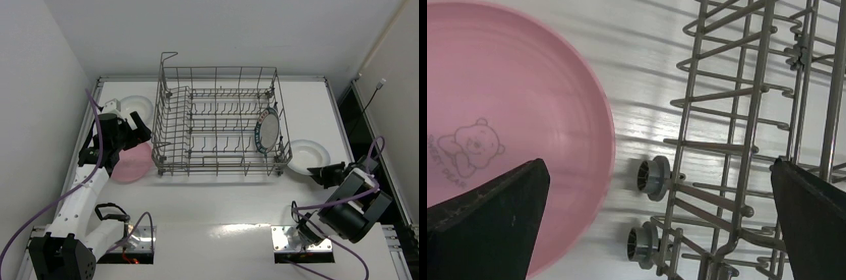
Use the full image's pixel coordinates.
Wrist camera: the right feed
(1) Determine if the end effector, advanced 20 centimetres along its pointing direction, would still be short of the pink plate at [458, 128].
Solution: no
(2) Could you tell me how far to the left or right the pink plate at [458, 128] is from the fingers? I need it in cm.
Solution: left by 14.5 centimetres
